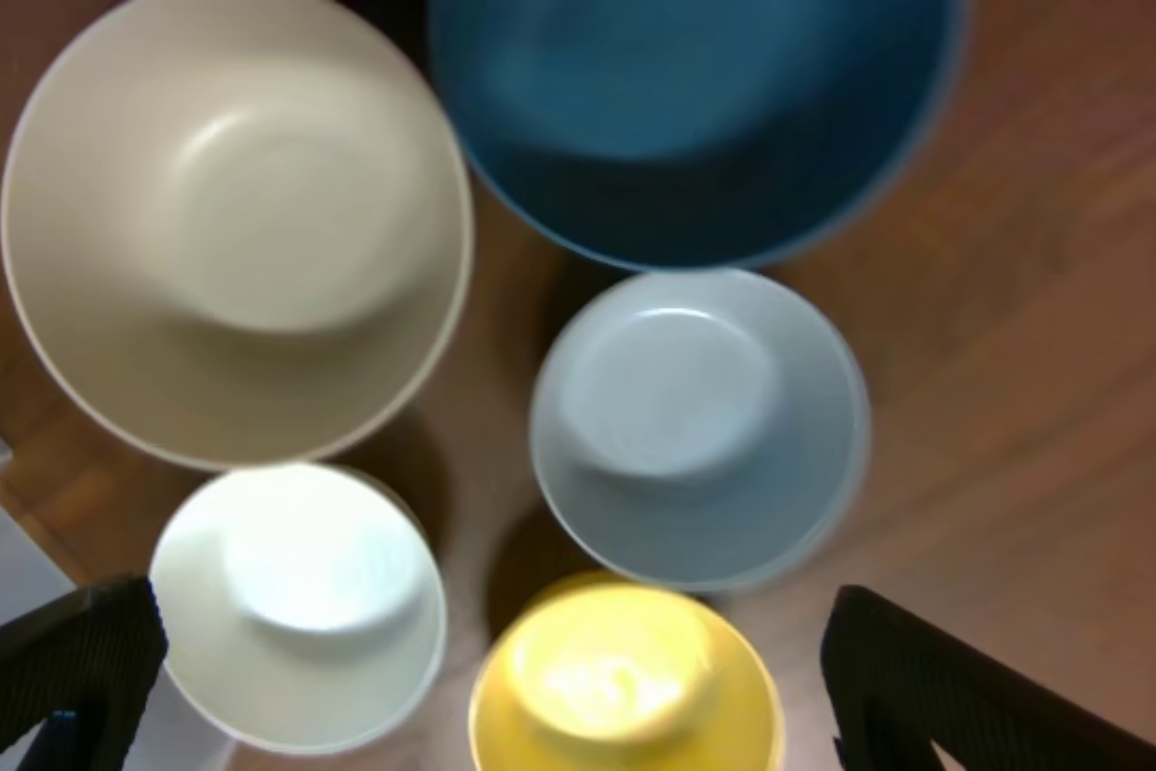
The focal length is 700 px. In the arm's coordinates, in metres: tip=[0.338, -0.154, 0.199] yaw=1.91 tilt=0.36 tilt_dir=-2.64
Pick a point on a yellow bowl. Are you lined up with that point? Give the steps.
Yellow bowl: at (624, 684)
Spot straight below the gripper: (515, 429)
Error right in the image ≈ 0.050 m
Error up in the image ≈ -0.115 m
Image right, in the arm's axes = (cos(yaw), sin(yaw)) = (cos(1.91), sin(1.91)) = (-0.333, 0.943)
Image up, in the arm's axes = (-sin(yaw), cos(yaw)) = (-0.943, -0.333)
Move = error right × image right + error up × image up = 0.050 × (-0.333, 0.943) + (-0.115) × (-0.943, -0.333) = (0.092, 0.085) m
Goal = tip + move = (0.338, -0.154) + (0.092, 0.085) = (0.430, -0.069) m
Distance to move = √(0.092² + 0.085²) = 0.125 m
Lined up (within 0.02 m)? 0.125 ≥ 0.02, so no
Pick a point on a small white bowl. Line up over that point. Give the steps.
Small white bowl: at (698, 405)
Spot straight below the gripper: (515, 429)
Error right in the image ≈ 0.078 m
Error up in the image ≈ 0.011 m
Image right, in the arm's axes = (cos(yaw), sin(yaw)) = (cos(1.91), sin(1.91)) = (-0.333, 0.943)
Image up, in the arm's axes = (-sin(yaw), cos(yaw)) = (-0.943, -0.333)
Move = error right × image right + error up × image up = 0.078 × (-0.333, 0.943) + 0.011 × (-0.943, -0.333) = (-0.036, 0.070) m
Goal = tip + move = (0.338, -0.154) + (-0.036, 0.070) = (0.302, -0.084) m
Distance to move = √((-0.036)² + 0.070²) = 0.079 m
Lined up before the move (within 0.02 m)? 0.079 ≥ 0.02, so no
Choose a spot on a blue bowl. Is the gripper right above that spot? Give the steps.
Blue bowl: at (686, 129)
Spot straight below the gripper: (515, 429)
Error right in the image ≈ 0.070 m
Error up in the image ≈ 0.125 m
Image right, in the arm's axes = (cos(yaw), sin(yaw)) = (cos(1.91), sin(1.91)) = (-0.333, 0.943)
Image up, in the arm's axes = (-sin(yaw), cos(yaw)) = (-0.943, -0.333)
Move = error right × image right + error up × image up = 0.070 × (-0.333, 0.943) + 0.125 × (-0.943, -0.333) = (-0.141, 0.024) m
Goal = tip + move = (0.338, -0.154) + (-0.141, 0.024) = (0.197, -0.130) m
Distance to move = √((-0.141)² + 0.024²) = 0.143 m
Lined up (within 0.02 m)? 0.143 ≥ 0.02, so no
